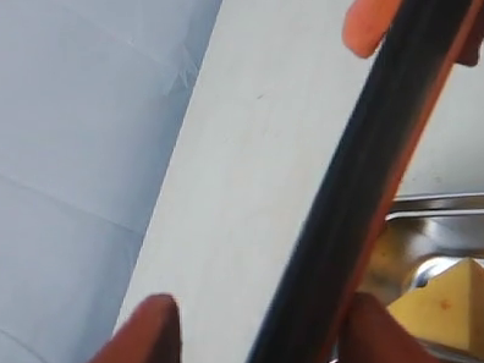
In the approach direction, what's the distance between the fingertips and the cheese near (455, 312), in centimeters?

16.4 cm

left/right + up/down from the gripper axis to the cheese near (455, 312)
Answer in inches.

right by 4.0 in / down by 3.9 in

